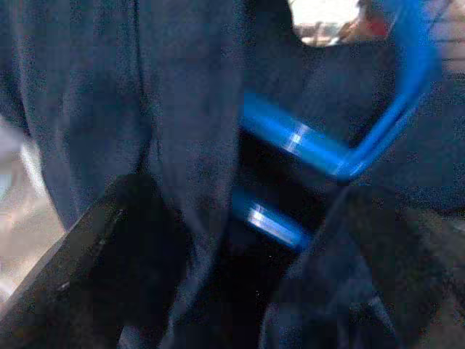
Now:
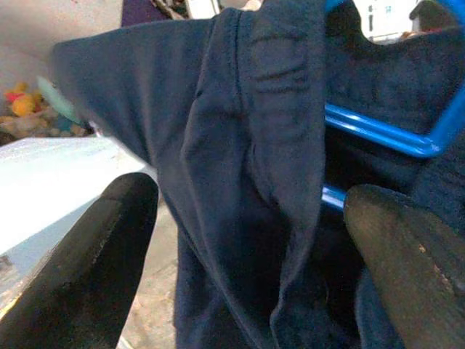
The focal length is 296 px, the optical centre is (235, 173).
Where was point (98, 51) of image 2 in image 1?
out of view
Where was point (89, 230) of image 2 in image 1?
on the gripper
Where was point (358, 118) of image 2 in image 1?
moved
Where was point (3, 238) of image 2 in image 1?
out of view
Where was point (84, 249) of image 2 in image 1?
on the gripper
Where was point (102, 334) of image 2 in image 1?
on the gripper
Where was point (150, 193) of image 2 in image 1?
on the gripper
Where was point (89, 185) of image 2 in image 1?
out of view
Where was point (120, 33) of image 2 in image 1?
out of view
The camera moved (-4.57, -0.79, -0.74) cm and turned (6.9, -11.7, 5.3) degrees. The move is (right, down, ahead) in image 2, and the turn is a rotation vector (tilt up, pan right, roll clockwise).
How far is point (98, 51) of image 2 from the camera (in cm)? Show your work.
In image 1: out of view, so can't triangulate
Depth by eye ~ 13.7 cm
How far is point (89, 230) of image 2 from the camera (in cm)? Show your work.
In image 1: it moves with the camera, so can't triangulate
Depth by eye ~ 6.6 cm
